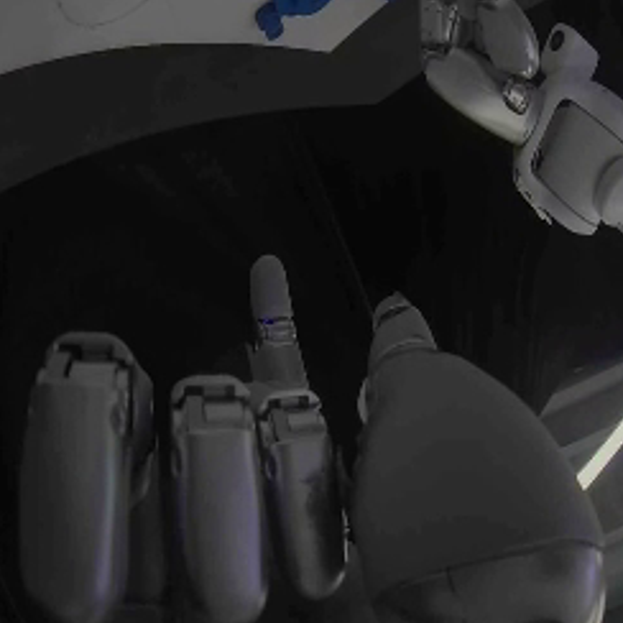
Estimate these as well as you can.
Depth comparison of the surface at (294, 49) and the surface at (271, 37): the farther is the surface at (294, 49).
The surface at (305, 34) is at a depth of 32.3cm.
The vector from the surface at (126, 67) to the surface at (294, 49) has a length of 19.6cm.
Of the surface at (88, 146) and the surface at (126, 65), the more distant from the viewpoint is the surface at (88, 146).
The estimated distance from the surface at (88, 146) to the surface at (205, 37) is 14.0cm.
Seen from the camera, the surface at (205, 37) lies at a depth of 24.2cm.
